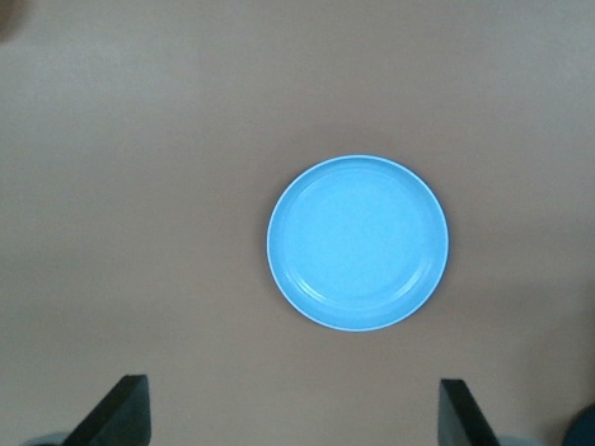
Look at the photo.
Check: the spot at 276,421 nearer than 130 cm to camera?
yes
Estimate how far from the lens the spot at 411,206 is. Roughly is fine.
It's 54 cm away.
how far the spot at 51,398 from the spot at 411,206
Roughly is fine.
50 cm or so.
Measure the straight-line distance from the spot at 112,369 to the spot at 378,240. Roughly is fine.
It's about 36 cm.
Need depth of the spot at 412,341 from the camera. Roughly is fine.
Maybe 58 cm.
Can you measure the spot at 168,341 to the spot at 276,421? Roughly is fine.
The distance is about 16 cm.
